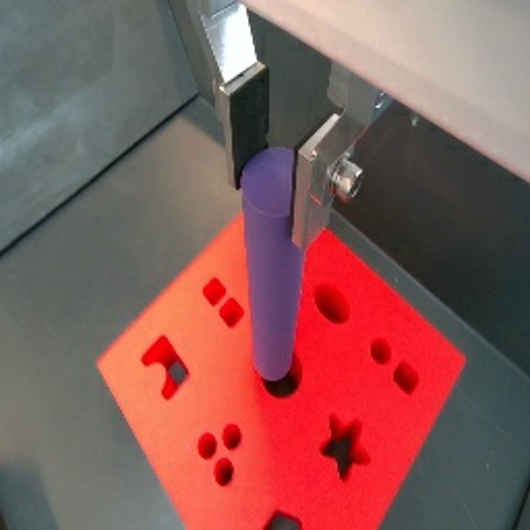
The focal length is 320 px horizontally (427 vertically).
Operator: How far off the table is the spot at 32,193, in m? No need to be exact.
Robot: about 0.02 meters
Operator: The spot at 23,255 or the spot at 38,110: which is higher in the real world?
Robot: the spot at 38,110
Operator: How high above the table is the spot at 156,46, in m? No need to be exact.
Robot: about 0.05 meters
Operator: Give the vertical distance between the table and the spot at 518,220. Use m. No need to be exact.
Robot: about 0.11 meters
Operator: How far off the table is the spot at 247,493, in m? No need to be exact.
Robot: about 0.05 meters
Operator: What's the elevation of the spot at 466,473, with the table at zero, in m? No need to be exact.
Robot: about 0.00 meters
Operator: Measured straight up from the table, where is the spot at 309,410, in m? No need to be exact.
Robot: about 0.05 meters
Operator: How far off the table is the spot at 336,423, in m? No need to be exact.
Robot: about 0.04 meters
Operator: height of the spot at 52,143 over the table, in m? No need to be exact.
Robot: about 0.04 meters
